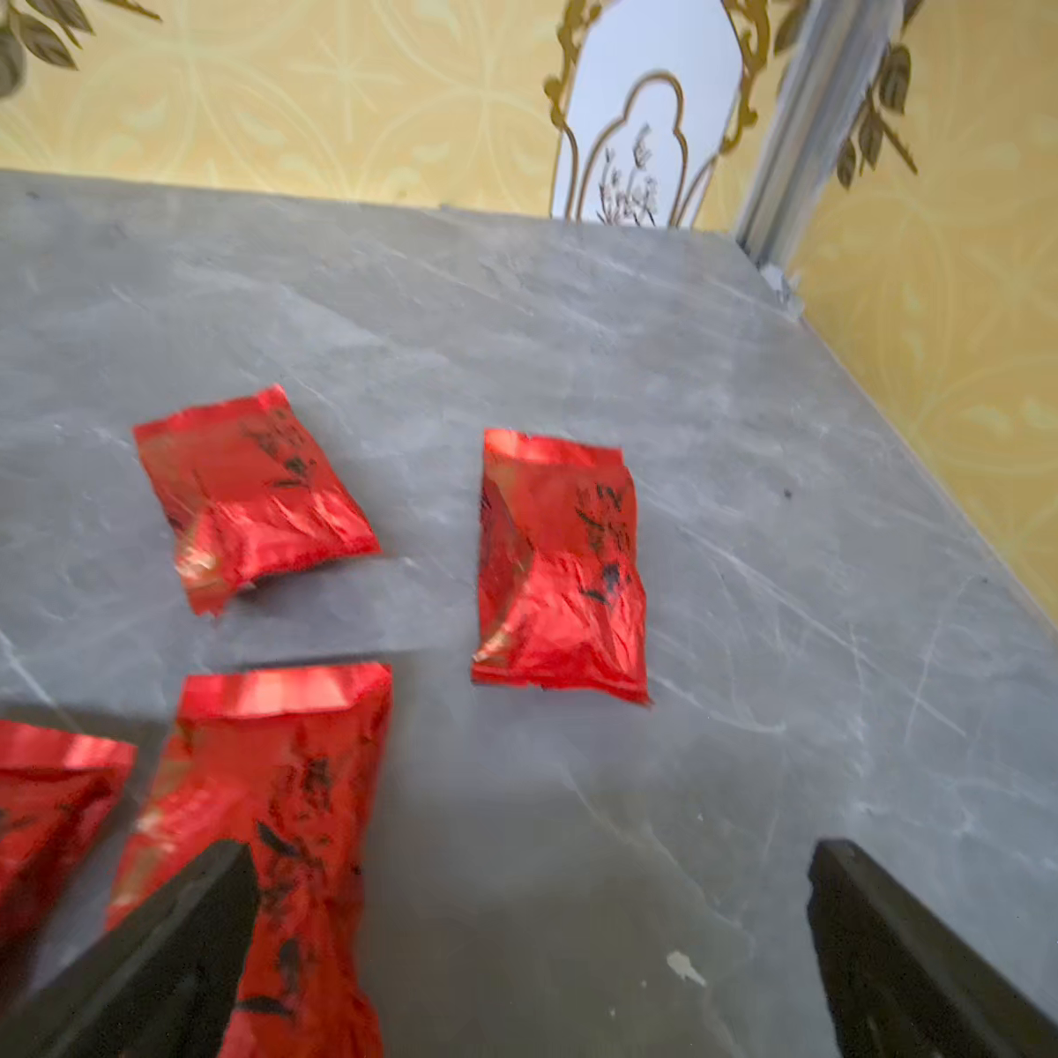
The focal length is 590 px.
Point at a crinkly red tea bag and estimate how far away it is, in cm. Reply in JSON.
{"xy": [561, 597], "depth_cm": 17.9}
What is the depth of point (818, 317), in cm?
43.3
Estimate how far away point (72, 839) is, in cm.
13.1
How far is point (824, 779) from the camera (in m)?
0.186
